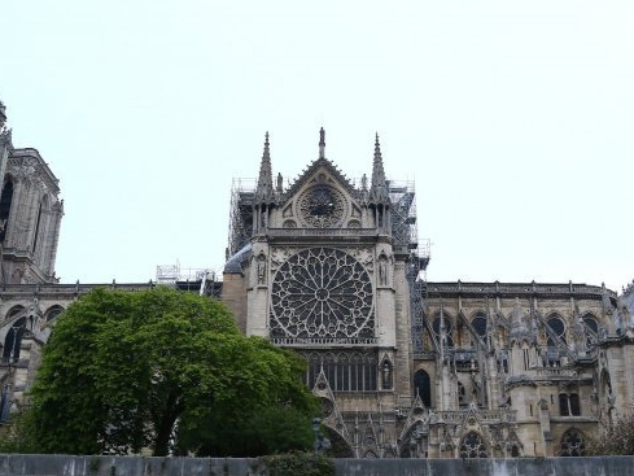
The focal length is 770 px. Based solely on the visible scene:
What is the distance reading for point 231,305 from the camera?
4467 centimetres

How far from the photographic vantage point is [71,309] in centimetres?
2753

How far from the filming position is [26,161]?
6767cm

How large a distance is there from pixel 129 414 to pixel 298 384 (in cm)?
821

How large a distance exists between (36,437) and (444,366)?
21725 mm

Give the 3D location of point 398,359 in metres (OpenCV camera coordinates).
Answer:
(4.25, 6.37, 40.08)

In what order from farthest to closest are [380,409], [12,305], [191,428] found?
1. [12,305]
2. [380,409]
3. [191,428]

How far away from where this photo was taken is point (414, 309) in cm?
4671

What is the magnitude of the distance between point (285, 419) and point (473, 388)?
18.5m

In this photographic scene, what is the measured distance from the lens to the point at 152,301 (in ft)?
92.0

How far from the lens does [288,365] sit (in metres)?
30.6

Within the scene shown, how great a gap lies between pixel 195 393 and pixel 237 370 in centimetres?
197

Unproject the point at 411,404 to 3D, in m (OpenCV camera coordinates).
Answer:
(4.77, 8.39, 38.78)

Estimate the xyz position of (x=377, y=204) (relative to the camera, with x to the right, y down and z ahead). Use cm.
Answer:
(345, -190, 4380)

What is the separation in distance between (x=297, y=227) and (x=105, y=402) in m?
21.4

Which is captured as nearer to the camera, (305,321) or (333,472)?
(333,472)

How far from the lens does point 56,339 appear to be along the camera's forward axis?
26.7 meters

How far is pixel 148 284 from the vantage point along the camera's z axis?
53.3m

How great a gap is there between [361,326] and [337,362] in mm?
2372

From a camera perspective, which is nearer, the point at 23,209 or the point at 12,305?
the point at 12,305

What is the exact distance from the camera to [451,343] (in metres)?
48.8

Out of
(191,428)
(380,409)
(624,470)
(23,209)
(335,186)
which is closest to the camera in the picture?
(624,470)
